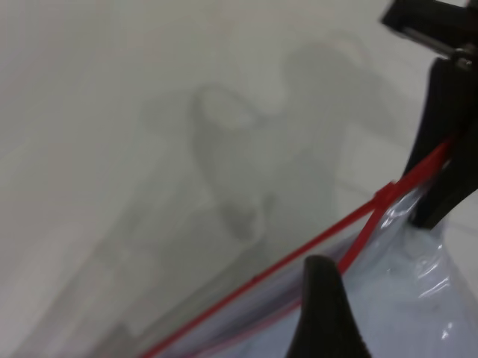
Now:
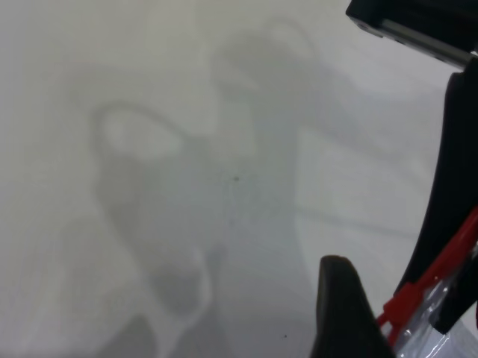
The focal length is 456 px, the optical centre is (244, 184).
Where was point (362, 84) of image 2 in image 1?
[406, 93]
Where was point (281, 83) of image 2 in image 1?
[336, 86]
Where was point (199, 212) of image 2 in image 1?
[261, 171]
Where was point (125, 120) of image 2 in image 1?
[214, 99]
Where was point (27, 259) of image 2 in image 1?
[143, 182]
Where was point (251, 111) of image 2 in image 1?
[309, 104]
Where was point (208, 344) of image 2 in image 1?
[259, 263]
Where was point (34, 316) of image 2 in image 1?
[145, 219]
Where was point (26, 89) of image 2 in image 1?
[150, 70]
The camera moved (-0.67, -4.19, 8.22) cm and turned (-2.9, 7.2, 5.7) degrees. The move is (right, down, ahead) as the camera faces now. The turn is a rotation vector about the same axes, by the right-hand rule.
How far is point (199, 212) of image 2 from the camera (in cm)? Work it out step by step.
Same point in image 1: (261, 171)
Lens distortion: small
With the camera's turn undone = (261, 171) rotated by (2.9, -7.2, -5.7) degrees = (201, 149)
Parallax in y = 149 - 212 = -63 px
Pixels from centre = 149 - 184 = -35 px
Depth = (focal length * move down - pixels from centre * move ahead) / parallax = (456 * (-4.19) - (-35) * 8.22) / (-63) = (-1910.64 - (-287.7)) / (-63) = -1622.94 / (-63) = 25.8 cm
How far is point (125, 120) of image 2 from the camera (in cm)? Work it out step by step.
Same point in image 1: (214, 99)
Lens distortion: small
With the camera's turn undone = (214, 99) rotated by (2.9, -7.2, -5.7) degrees = (145, 80)
Parallax in y = 80 - 120 = -40 px
Pixels from centre = 80 - 184 = -104 px
Depth = (focal length * move down - pixels from centre * move ahead) / parallax = (456 * (-4.19) - (-104) * 8.22) / (-40) = (-1910.64 - (-854.88)) / (-40) = -1055.76 / (-40) = 26.4 cm
